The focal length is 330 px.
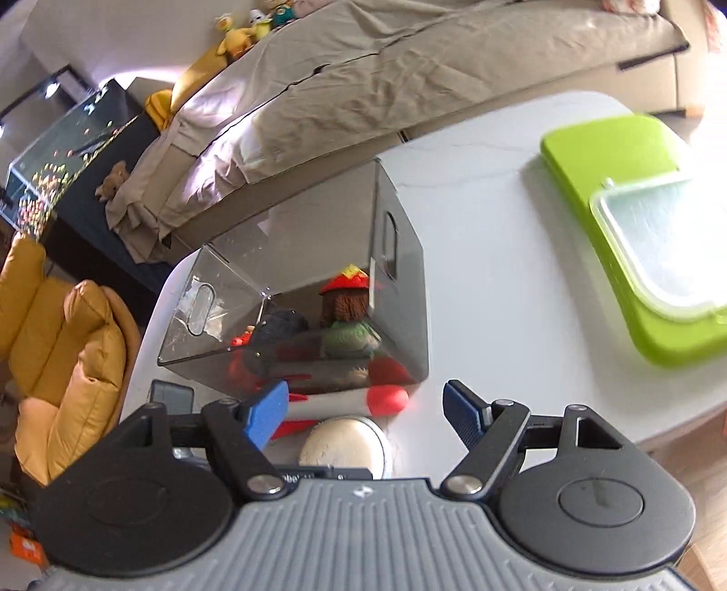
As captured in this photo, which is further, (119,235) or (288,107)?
(119,235)

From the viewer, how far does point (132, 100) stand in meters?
1.443

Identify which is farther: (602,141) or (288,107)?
(288,107)

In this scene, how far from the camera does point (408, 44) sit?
2.927ft

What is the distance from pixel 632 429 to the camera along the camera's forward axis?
20.9 cm

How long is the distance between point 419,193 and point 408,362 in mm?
305

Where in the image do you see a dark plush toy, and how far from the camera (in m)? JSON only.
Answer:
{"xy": [279, 327], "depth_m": 0.395}

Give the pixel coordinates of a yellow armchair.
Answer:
[67,358]

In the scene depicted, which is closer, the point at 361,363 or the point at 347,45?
the point at 361,363

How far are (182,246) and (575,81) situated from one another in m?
1.706

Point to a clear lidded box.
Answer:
(659, 244)

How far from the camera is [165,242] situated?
1357mm

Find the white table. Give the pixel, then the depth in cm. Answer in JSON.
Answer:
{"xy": [489, 282], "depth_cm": 36.1}

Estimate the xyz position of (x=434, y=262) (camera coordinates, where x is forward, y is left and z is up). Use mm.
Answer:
(415, -87, 59)

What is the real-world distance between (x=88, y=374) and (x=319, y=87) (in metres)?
1.231

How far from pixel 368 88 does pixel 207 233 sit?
907mm

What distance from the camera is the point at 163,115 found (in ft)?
4.819

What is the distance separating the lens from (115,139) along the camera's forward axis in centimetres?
130.0

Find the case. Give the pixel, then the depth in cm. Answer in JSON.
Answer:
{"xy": [346, 445], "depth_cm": 30.3}

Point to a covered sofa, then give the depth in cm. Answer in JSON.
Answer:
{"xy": [364, 91], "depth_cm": 87.0}

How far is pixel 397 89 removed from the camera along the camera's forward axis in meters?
0.832

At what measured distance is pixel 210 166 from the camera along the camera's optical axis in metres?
1.176

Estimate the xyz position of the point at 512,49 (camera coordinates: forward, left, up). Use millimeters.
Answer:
(671, -417, 732)
